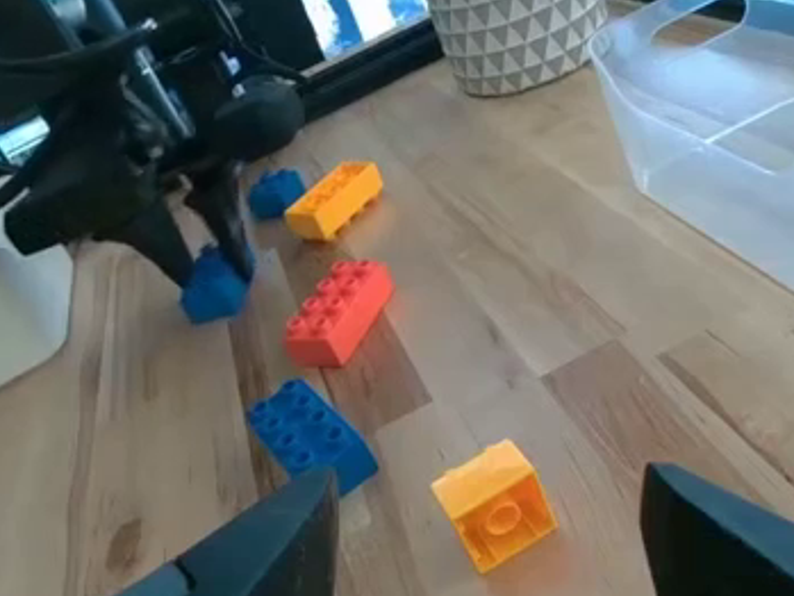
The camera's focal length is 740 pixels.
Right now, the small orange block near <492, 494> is 0.134 m from the gripper tips.
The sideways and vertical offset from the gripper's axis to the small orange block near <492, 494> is 0.011 m to the right and 0.068 m down.
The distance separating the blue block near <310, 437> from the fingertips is 0.215 m.
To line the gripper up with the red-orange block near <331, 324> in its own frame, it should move 0.059 m to the left and 0.056 m down.
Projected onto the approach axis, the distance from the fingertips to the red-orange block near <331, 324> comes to 0.262 m.
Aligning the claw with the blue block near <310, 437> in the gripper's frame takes 0.060 m to the left and 0.084 m down.
